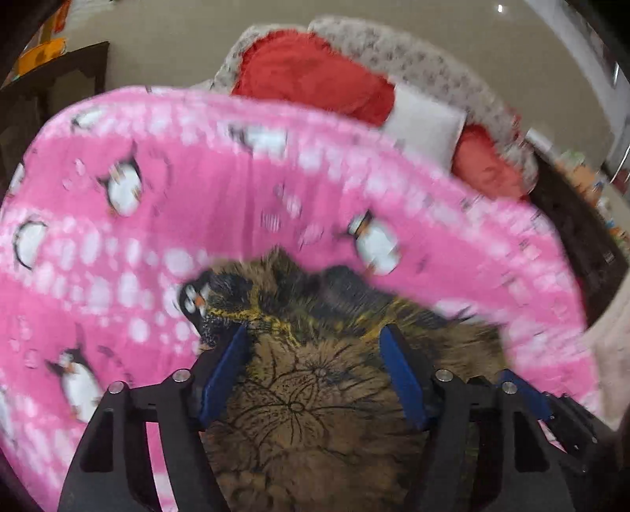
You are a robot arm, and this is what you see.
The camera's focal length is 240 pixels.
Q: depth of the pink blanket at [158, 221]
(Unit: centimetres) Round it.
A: 11 cm.
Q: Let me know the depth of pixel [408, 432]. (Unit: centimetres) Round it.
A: 10 cm.
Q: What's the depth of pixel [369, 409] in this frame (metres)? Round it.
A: 0.10 m.
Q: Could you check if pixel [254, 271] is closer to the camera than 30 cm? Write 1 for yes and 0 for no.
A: 1
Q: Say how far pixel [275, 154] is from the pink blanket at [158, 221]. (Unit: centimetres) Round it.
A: 8 cm.
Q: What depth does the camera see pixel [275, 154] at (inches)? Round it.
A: 6 in.
